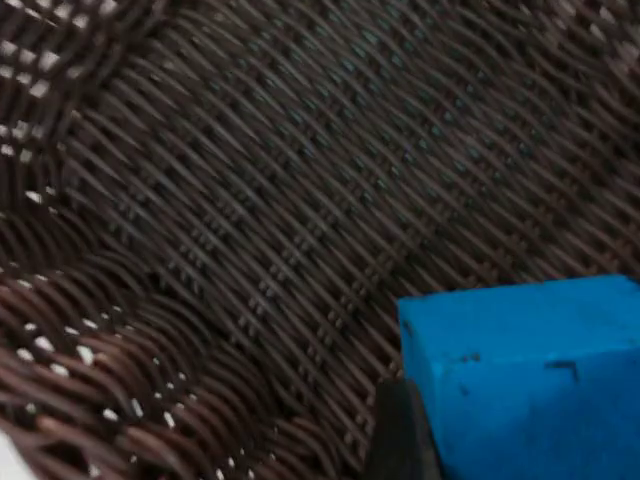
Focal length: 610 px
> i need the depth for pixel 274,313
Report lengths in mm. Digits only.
171
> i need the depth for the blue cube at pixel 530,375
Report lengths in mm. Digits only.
93
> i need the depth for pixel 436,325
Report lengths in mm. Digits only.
107
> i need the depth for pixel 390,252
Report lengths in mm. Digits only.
172
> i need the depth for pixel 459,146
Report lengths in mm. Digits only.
176
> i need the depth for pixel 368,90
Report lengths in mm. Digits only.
179
